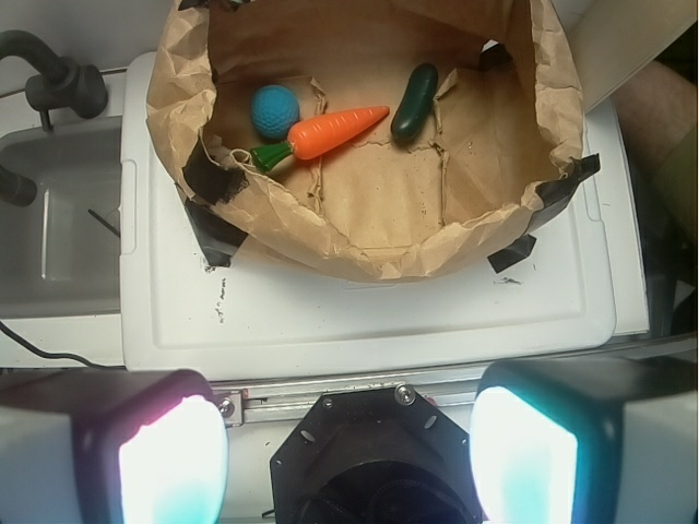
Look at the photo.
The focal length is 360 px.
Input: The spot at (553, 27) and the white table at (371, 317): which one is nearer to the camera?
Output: I'd say the spot at (553, 27).
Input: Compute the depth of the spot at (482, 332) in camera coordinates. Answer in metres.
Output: Maybe 0.292 m.
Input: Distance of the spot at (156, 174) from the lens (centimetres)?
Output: Around 30.8 cm.
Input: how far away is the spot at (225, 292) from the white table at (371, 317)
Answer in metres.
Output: Close to 0.123 m.
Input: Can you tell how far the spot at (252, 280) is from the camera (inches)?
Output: The camera is 11.8 in from the spot at (252, 280).
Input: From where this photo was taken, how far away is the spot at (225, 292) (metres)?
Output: I'd say 0.299 m.
